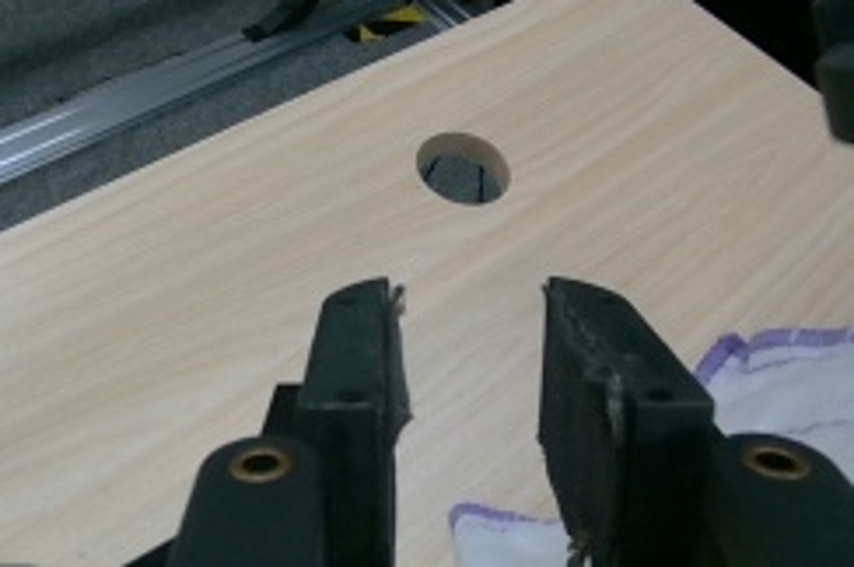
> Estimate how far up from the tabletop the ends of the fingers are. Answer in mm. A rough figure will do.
approximately 186 millimetres
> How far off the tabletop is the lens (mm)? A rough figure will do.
approximately 280 millimetres
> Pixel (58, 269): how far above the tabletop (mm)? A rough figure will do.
approximately 0 millimetres
